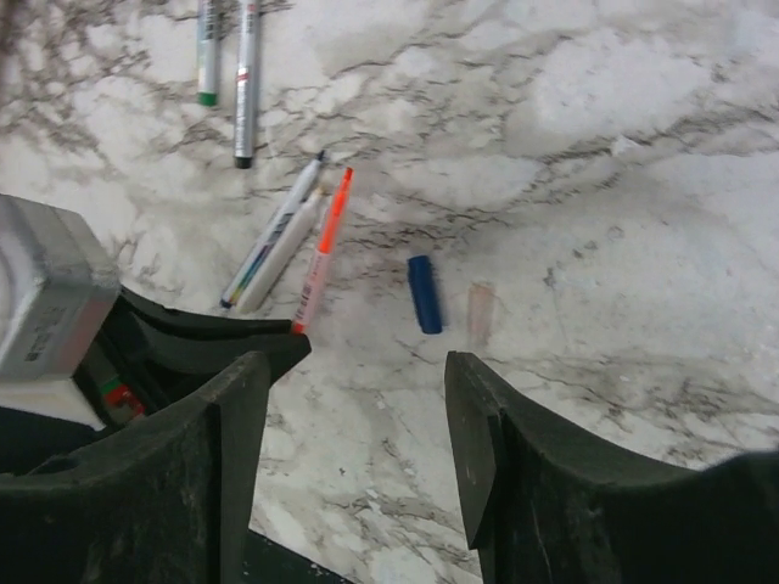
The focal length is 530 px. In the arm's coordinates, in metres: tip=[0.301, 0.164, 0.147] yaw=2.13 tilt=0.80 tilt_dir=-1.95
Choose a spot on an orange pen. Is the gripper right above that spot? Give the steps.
Orange pen: at (326, 243)
Spot straight below the gripper: (507, 271)
Error right in the image ≈ -0.106 m
Error up in the image ≈ 0.005 m
Image right, in the arm's axes = (cos(yaw), sin(yaw)) = (cos(2.13), sin(2.13)) = (-0.531, 0.848)
Image up, in the arm's axes = (-sin(yaw), cos(yaw)) = (-0.848, -0.531)
Move = error right · image right + error up · image up = -0.106 · (-0.531, 0.848) + 0.005 · (-0.848, -0.531) = (0.052, -0.093) m
New position = tip + move = (0.301, 0.164) + (0.052, -0.093) = (0.353, 0.071) m
Distance to move = √(0.052² + (-0.093)²) = 0.107 m
Lined up (within 0.02 m)? 0.107 ≥ 0.02, so no
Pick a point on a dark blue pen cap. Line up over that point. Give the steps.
Dark blue pen cap: at (419, 267)
Spot straight below the gripper: (507, 271)
Error right in the image ≈ -0.045 m
Error up in the image ≈ -0.002 m
Image right, in the arm's axes = (cos(yaw), sin(yaw)) = (cos(2.13), sin(2.13)) = (-0.531, 0.848)
Image up, in the arm's axes = (-sin(yaw), cos(yaw)) = (-0.848, -0.531)
Move = error right · image right + error up · image up = -0.045 · (-0.531, 0.848) + (-0.002) · (-0.848, -0.531) = (0.026, -0.037) m
New position = tip + move = (0.301, 0.164) + (0.026, -0.037) = (0.327, 0.127) m
Distance to move = √(0.026² + (-0.037)²) = 0.045 m
Lined up before moving (within 0.02 m)? 0.045 ≥ 0.02, so no
